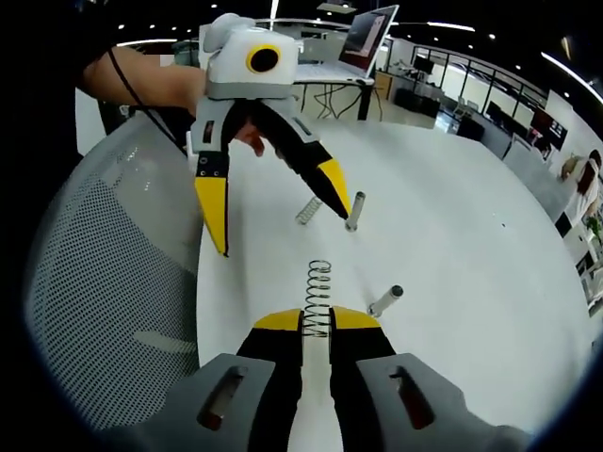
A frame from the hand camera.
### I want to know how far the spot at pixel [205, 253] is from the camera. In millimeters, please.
220mm

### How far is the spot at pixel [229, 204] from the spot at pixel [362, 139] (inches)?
14.4in

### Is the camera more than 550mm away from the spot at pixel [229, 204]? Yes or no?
No

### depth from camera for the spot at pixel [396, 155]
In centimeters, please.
42.7cm

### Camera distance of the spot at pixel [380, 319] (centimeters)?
18.3cm

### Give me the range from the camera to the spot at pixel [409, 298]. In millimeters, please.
199mm

